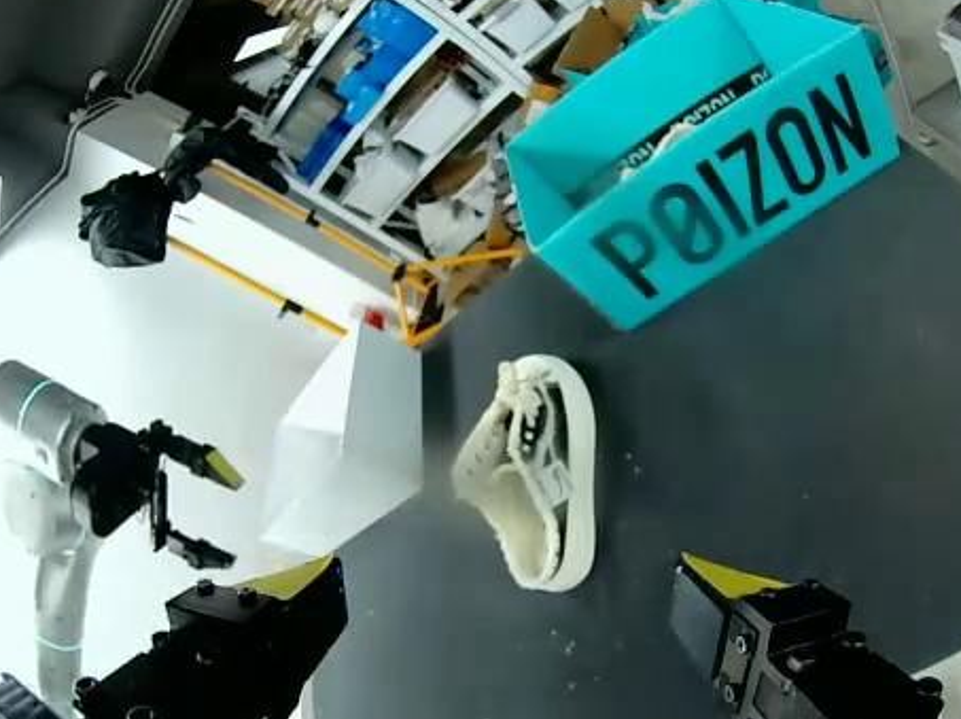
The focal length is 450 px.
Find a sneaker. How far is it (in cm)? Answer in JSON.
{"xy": [525, 461], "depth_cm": 39.8}
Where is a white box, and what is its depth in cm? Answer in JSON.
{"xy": [351, 433], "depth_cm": 60.7}
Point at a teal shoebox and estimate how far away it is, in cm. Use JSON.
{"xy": [639, 217], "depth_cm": 36.2}
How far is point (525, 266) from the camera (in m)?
0.693
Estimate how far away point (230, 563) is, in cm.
34.8
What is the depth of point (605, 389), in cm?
47.5
